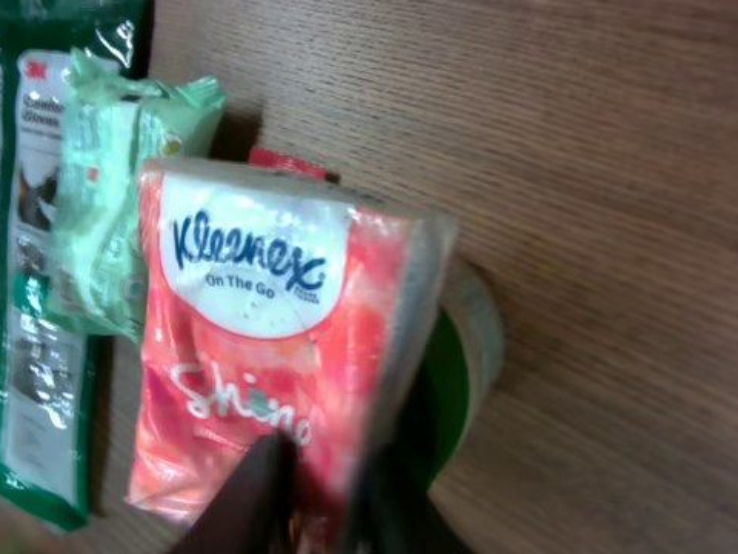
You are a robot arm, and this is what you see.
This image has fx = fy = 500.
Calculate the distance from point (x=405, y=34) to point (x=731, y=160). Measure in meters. about 0.107 meters
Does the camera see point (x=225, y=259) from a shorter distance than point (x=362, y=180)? yes
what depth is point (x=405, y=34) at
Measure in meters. about 0.178 meters
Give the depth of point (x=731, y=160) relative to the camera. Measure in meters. about 0.147 meters
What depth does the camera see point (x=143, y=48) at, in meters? about 0.223 meters
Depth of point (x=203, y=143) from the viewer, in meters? about 0.193 meters
